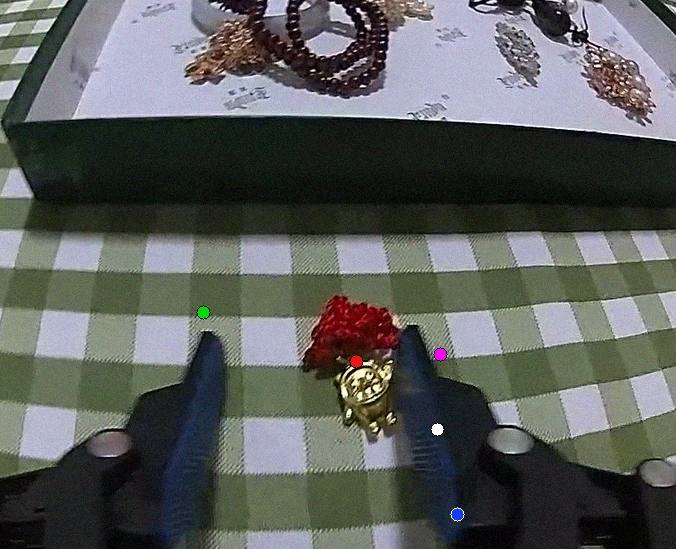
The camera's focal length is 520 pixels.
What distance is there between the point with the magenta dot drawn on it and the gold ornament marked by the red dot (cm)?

2.5cm.

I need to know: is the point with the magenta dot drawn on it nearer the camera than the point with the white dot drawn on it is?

No.

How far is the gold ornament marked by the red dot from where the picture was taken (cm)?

13.0cm.

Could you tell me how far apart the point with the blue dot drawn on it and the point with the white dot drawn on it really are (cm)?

2.0cm.

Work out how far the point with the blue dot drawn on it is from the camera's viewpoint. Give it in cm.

7.0cm.

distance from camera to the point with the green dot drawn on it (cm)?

13.6cm.

